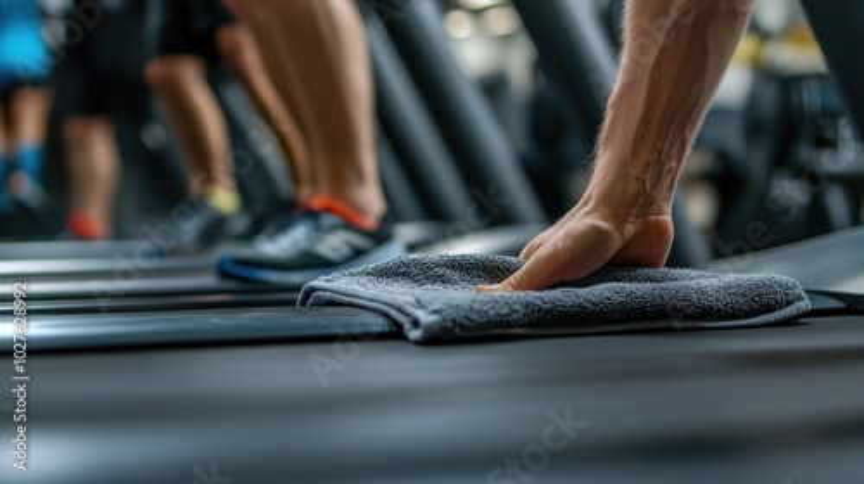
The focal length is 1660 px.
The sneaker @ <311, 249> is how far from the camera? I'd estimate 1.90 meters.
